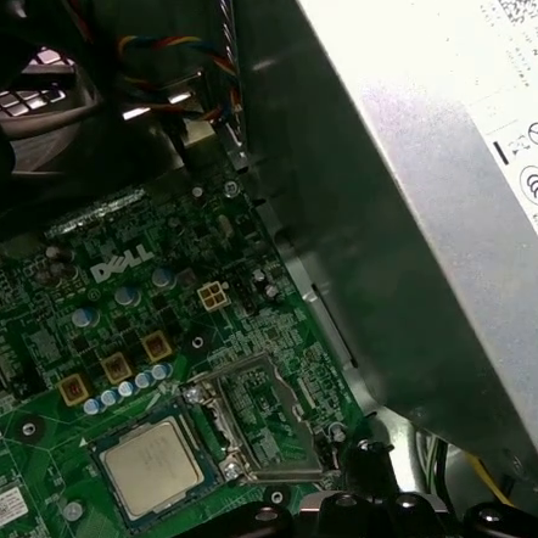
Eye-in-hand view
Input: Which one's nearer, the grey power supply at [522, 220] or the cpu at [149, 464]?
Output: the grey power supply
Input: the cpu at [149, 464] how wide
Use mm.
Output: 32 mm
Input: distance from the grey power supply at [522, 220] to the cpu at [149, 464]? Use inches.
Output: 7.0 in
